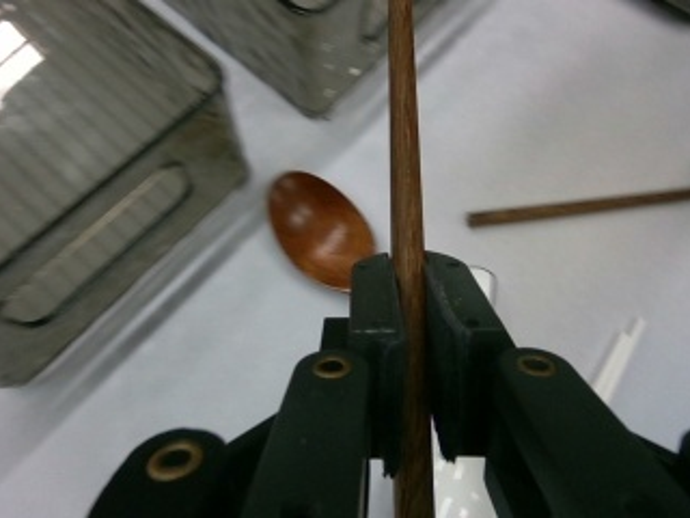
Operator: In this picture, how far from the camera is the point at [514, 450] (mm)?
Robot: Roughly 64 mm
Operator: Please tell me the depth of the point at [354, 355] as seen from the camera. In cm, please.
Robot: Roughly 7.4 cm
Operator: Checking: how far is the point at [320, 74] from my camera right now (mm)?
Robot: Roughly 225 mm
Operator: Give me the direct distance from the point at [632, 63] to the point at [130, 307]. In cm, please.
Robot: Roughly 31.4 cm
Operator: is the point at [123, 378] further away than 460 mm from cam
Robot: Nope
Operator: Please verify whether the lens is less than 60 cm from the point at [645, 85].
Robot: Yep
